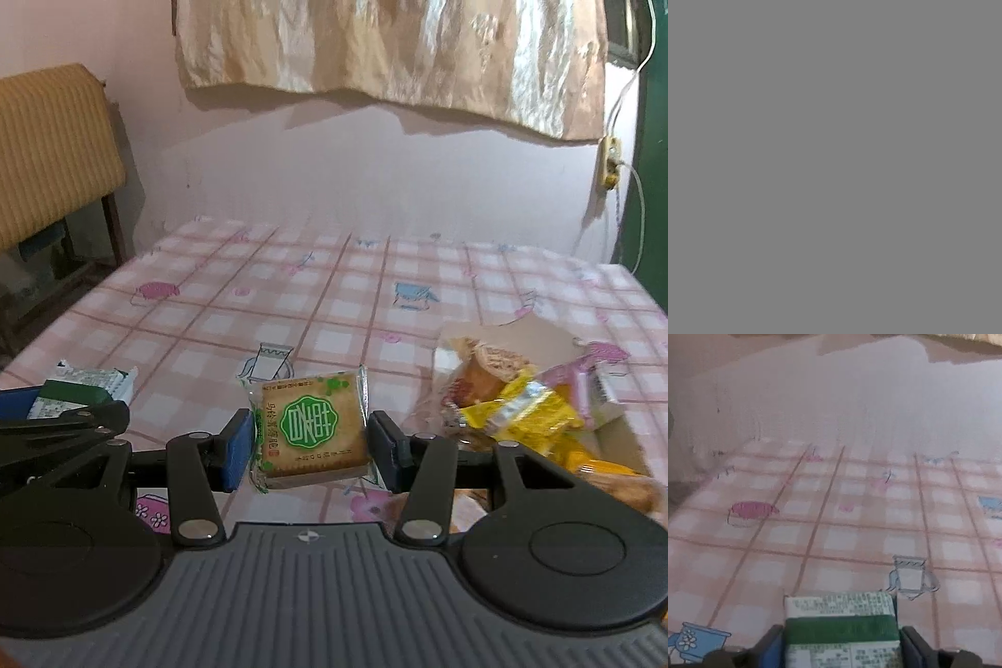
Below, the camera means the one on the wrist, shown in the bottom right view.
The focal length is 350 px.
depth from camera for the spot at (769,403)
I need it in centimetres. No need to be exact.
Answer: ~109 centimetres.
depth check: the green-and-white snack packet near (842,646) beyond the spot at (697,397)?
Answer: No.
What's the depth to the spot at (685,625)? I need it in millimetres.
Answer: ~267 millimetres.
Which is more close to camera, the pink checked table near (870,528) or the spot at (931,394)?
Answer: The pink checked table near (870,528).
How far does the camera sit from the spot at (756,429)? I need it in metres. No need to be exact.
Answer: ~1.13 metres.
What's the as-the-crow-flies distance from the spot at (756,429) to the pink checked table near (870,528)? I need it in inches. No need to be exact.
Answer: ~33 inches.
